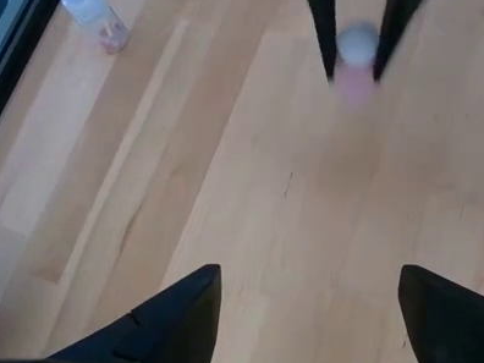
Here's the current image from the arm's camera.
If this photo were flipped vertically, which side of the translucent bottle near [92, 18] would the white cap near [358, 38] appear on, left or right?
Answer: right
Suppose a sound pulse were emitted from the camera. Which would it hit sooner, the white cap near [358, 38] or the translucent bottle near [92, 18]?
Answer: the white cap
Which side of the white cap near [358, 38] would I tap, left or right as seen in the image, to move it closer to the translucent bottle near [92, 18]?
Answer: right
